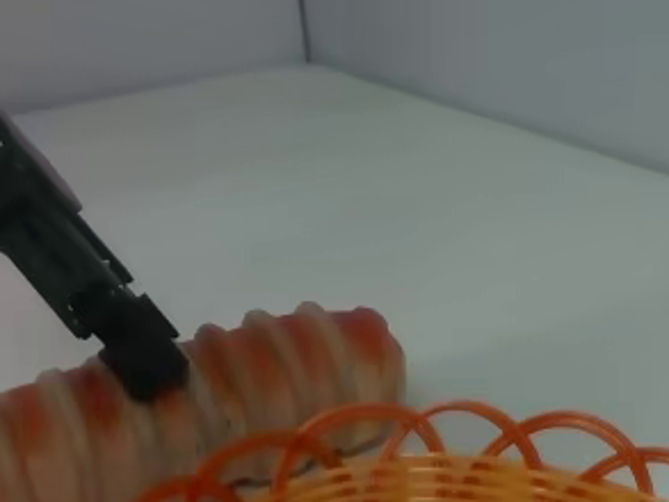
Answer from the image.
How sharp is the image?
Rather soft and blurry.
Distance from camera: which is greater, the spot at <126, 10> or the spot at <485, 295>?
The spot at <126, 10>
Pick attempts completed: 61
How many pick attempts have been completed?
61 pick attempts have been completed.
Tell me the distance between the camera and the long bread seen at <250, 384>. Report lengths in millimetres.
416 mm
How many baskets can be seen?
One.
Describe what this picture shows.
A black gripper is touching a long, ridged, reddish-brown and cream item that looks like bread, on a white surface beside an orange basket with a looped rim.
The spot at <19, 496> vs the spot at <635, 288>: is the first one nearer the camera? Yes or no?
Yes
